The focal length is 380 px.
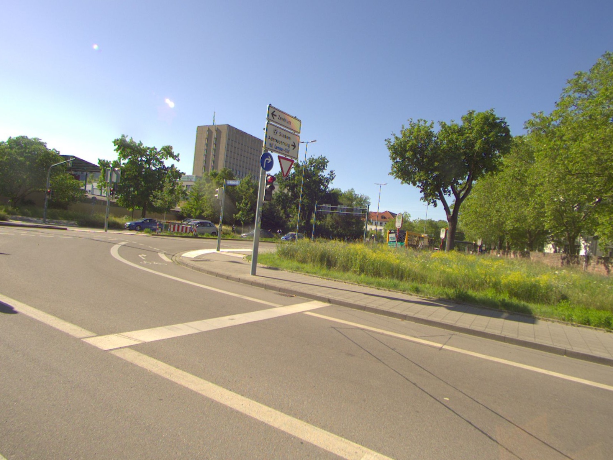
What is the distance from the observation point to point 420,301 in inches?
420

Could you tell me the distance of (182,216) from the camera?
72.3 meters

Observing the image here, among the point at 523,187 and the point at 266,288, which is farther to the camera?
the point at 523,187

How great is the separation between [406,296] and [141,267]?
819cm

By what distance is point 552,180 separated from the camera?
1302 inches

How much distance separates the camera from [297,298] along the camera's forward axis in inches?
382

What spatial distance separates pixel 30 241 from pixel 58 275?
790 cm

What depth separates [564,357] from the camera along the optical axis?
23.1 ft

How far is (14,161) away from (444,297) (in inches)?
1672

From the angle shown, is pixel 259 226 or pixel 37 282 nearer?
pixel 37 282

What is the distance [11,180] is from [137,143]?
57.1 feet

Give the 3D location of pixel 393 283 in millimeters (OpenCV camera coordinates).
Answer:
(2793, 1672, 12173)

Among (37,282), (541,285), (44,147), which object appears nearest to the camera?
(37,282)

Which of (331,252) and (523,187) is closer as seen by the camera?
(331,252)

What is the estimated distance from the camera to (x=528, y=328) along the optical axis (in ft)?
28.3

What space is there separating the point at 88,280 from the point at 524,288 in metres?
12.1

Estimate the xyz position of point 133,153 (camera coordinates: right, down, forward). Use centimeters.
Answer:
(-2372, -1004, 5145)

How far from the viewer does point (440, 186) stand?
2674 centimetres

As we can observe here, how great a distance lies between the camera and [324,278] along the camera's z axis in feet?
42.7

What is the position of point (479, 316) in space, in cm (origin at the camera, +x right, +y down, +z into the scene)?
(433, 208, 952)

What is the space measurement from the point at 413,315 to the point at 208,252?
12.1m

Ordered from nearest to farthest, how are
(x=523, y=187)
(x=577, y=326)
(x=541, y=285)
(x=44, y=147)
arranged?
(x=577, y=326) → (x=541, y=285) → (x=523, y=187) → (x=44, y=147)

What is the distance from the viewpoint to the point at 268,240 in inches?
1608
